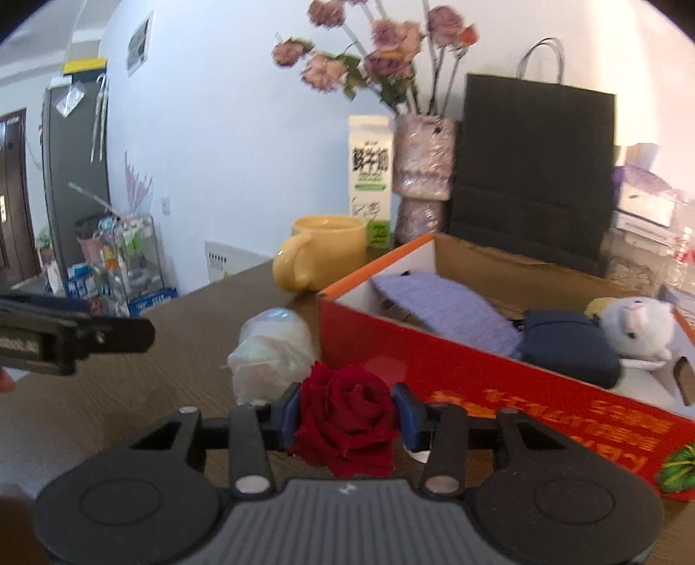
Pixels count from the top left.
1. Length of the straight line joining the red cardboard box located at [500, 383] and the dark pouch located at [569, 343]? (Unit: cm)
roughly 6.8 centimetres
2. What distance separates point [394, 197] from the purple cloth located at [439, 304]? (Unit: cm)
roughly 43.3 centimetres
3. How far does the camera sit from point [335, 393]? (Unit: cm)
roughly 11.4 centimetres
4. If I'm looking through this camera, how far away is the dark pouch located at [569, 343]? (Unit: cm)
roughly 17.8 centimetres
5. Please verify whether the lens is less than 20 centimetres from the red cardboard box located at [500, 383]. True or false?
true
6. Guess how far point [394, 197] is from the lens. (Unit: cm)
roughly 61.8 centimetres
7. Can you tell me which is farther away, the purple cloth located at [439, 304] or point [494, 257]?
point [494, 257]
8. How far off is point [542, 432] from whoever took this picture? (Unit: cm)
roughly 7.0 centimetres
